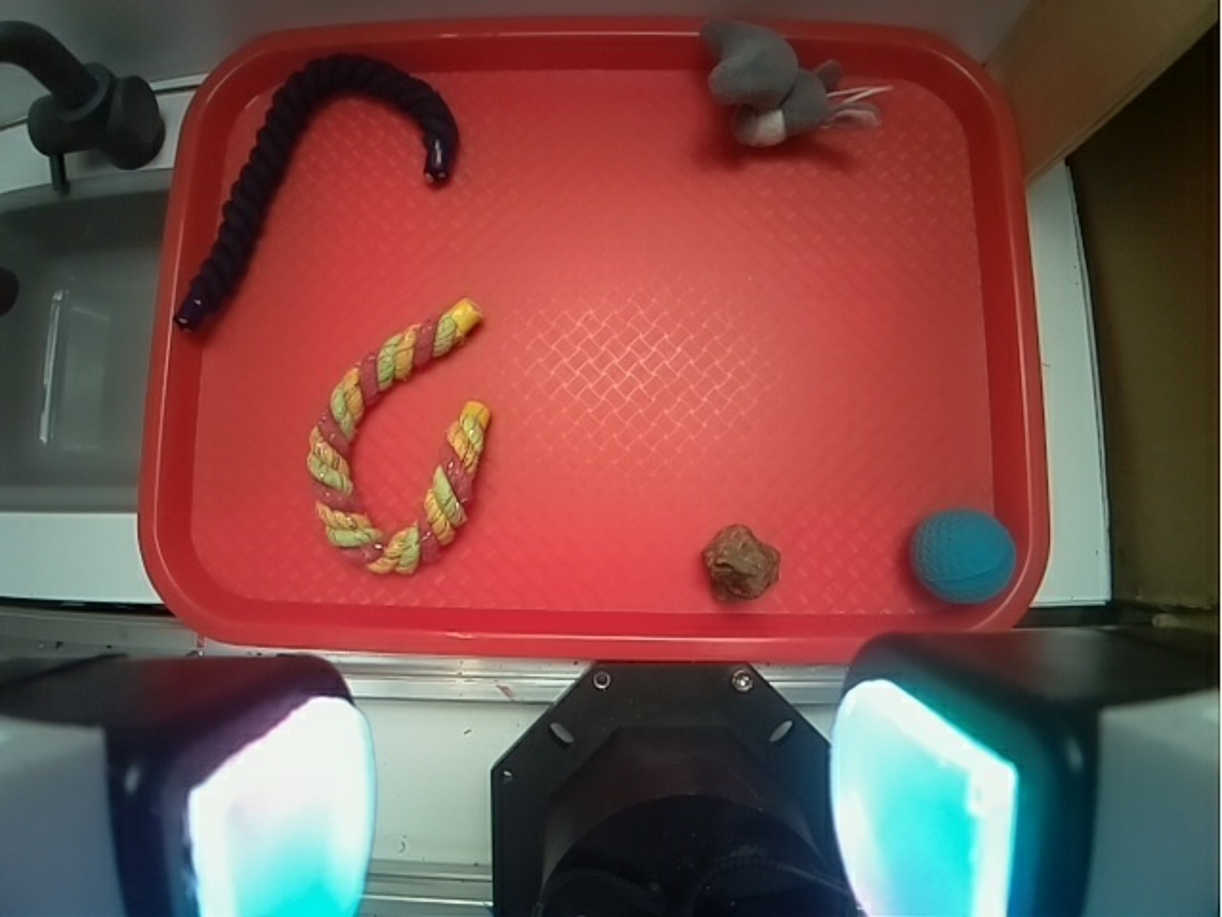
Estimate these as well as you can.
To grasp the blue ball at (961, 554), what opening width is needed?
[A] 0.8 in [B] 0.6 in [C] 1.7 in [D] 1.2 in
C
